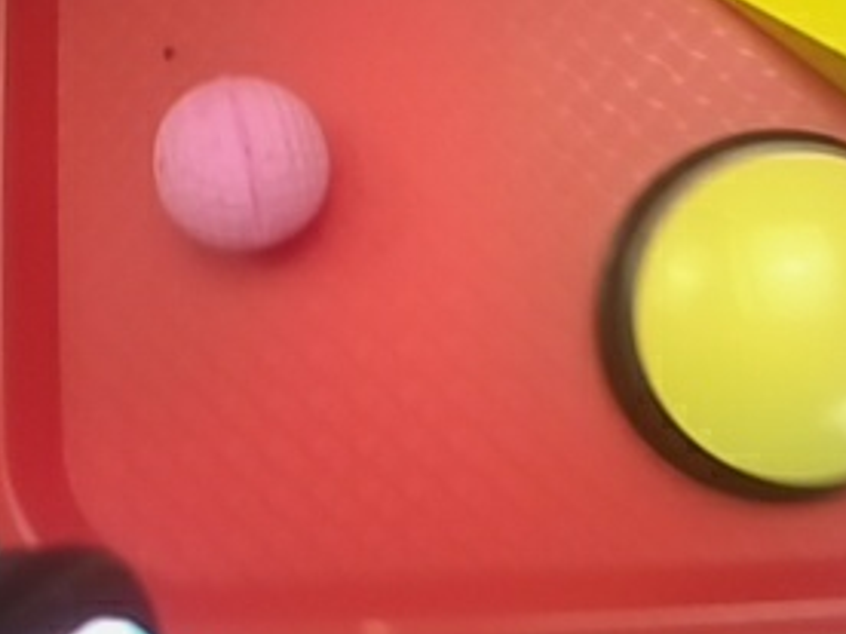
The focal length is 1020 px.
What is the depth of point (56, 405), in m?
0.282
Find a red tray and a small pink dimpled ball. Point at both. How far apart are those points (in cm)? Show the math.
Red tray: pixel (357, 448), depth ~ 27.7 cm
Small pink dimpled ball: pixel (240, 148), depth ~ 25.5 cm
Offset in the image plane ~ 8.4 cm
Depth offset = 27.7 - 25.5 = 2.2 cm
Distance = sqrt(offset in the image plane**2 + depth offset**2) = sqrt(8.4**2 + 2.2**2) = 8.7 cm
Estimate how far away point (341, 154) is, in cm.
28.6
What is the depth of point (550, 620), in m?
0.259
